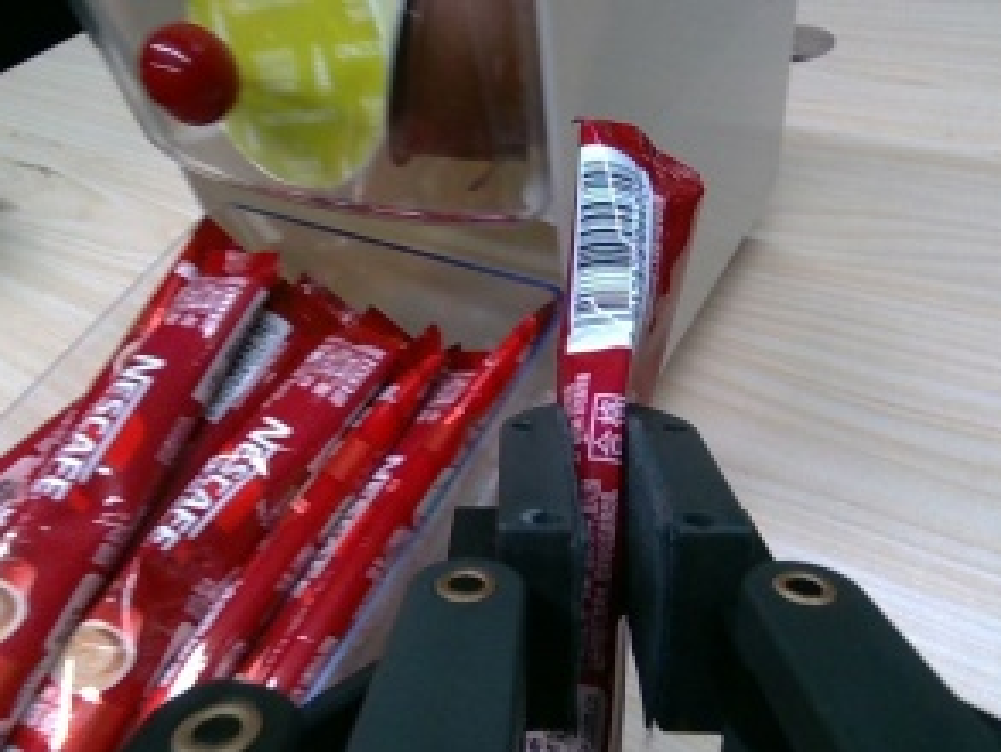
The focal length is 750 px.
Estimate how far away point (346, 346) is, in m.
0.190
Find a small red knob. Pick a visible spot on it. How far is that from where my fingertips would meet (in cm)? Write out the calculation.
Where the fingertips would meet: pixel (576, 453), depth ≈ 11.2 cm
Small red knob: pixel (186, 70), depth ≈ 13.1 cm
Forward = object depth − fingertip depth = 13.1 − 11.2 = 1.9 cm
Right of the fingertips ≈ -6.8 cm
Down from the fingertips ≈ -6.7 cm
Straight-line distance = √(forward² + right² + down²) = √(1.9² + (-6.8)² + (-6.7)²) = 9.7 cm
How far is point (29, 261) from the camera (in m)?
0.377
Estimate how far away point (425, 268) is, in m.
0.183
